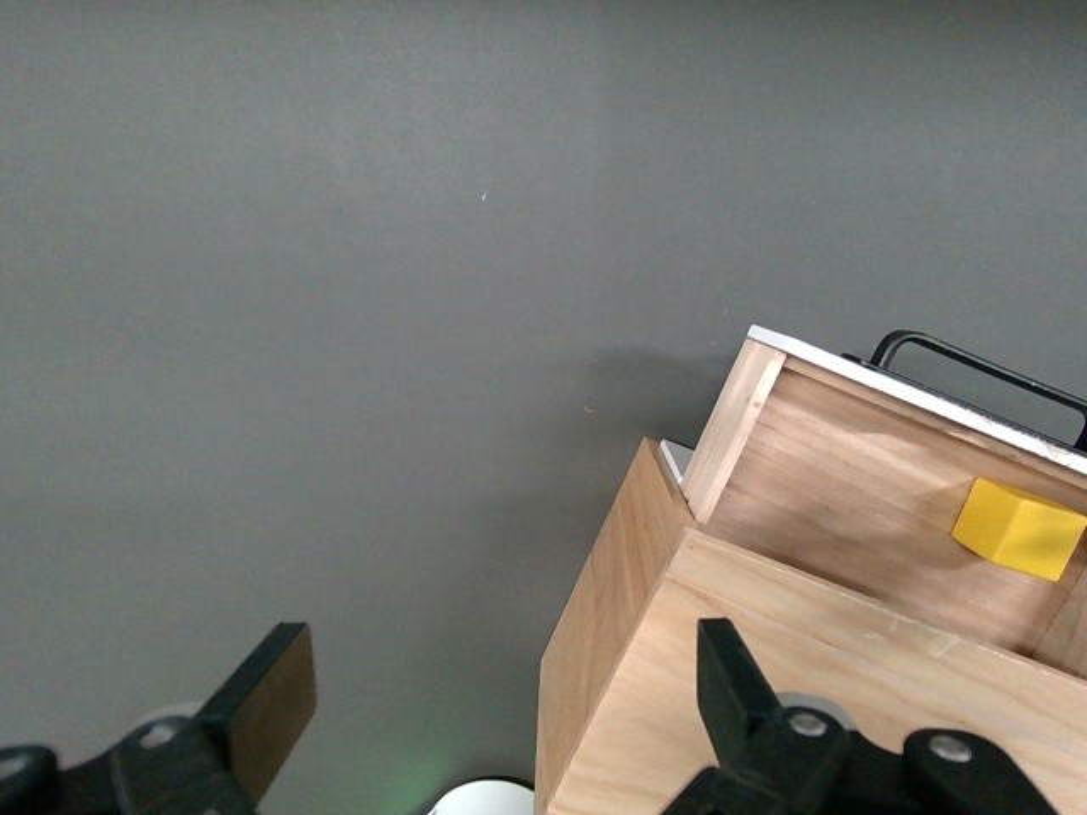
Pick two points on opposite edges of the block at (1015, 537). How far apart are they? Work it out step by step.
Real span ~ 5.3 cm
Edges: (1004, 566), (1033, 494)
Span in the image = sqrt((1033 - 1004)**2 + (566 - 494)**2) = 78 px
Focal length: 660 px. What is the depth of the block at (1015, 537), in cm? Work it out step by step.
Depth = focal length * real span / span in the image = 660 * 5.3 / 78 = 44.8 cm
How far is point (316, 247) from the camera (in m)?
0.563
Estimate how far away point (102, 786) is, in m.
0.099
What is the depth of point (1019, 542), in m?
0.439
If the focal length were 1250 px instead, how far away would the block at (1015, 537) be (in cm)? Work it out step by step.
Depth = focal length * real span / span in the image = 1250 * 5.3 / 78 = 84.9 cm
